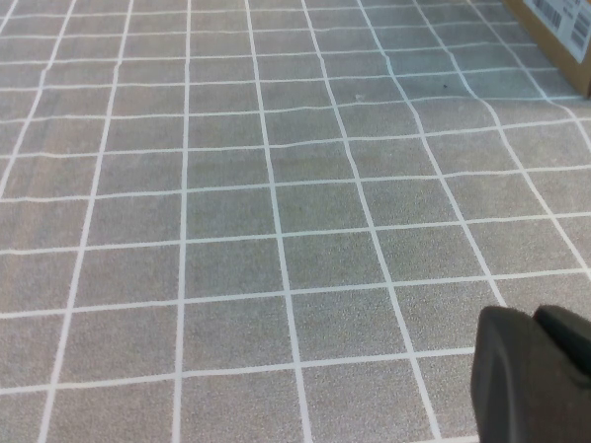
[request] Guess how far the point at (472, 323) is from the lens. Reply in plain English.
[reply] Depth: 10.4 in.
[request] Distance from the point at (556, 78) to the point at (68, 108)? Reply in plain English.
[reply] Close to 13.2 in.
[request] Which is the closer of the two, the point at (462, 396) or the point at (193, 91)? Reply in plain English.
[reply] The point at (462, 396), by the look of it.
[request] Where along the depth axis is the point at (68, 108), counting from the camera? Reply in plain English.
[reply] 15.4 in or so.
